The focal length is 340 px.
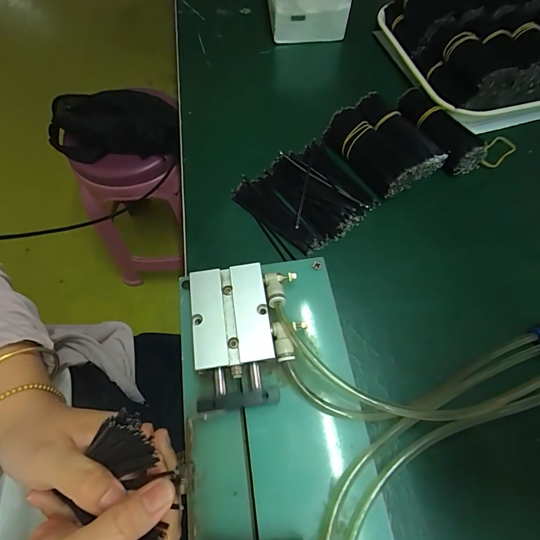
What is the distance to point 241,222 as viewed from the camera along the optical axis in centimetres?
32.7

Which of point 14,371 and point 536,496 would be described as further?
point 14,371

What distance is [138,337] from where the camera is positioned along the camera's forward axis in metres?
0.52

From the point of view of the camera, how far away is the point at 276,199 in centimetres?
32.9

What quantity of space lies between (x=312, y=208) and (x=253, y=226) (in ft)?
0.19

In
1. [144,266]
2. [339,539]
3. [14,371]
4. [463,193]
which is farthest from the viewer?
[144,266]

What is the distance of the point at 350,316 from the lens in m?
0.28

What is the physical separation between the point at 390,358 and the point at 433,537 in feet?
0.37

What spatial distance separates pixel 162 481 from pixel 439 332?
22.9 cm

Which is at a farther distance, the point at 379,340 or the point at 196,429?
the point at 379,340

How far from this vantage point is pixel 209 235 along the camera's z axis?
13.22 inches

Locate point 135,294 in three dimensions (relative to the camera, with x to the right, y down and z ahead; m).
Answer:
(-0.435, 0.078, 1.113)

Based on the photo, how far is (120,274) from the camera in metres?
1.11

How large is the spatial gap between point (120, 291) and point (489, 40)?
108.2 cm

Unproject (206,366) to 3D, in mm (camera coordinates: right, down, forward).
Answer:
(-43, 65, 230)

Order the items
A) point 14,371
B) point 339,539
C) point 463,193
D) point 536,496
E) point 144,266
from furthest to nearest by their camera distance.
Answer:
point 144,266, point 463,193, point 14,371, point 536,496, point 339,539

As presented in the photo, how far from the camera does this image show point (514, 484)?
0.748 ft

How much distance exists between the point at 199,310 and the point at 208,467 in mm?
102

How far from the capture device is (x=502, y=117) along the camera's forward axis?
1.217ft

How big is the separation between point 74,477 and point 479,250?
1.192 feet

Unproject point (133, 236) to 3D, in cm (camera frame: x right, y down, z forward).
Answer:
(-48.4, -11.8, 121.6)

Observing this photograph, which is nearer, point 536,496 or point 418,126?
point 536,496

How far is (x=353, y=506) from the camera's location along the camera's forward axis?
0.21 metres
